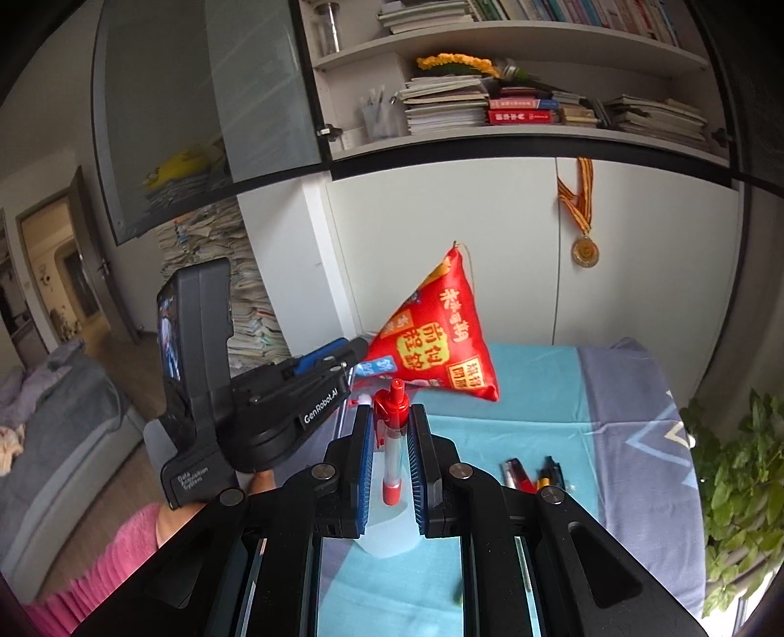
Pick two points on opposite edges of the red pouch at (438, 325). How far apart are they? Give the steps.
Actual size ≈ 19.0 cm
Opposite edges: (427, 385), (453, 246)
Size in pixels = √((453 - 427)² + (385 - 246)²) = 141 px
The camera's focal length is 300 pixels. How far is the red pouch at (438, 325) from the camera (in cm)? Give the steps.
Distance from the camera = focal length × actual size / size in pixels = 300 × 19.0 / 141 = 40.4 cm
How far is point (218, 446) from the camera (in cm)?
11.5
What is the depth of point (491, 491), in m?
0.07
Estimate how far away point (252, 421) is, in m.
0.12
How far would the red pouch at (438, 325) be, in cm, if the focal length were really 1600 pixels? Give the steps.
Distance from the camera = focal length × actual size / size in pixels = 1600 × 19.0 / 141 = 215.6 cm
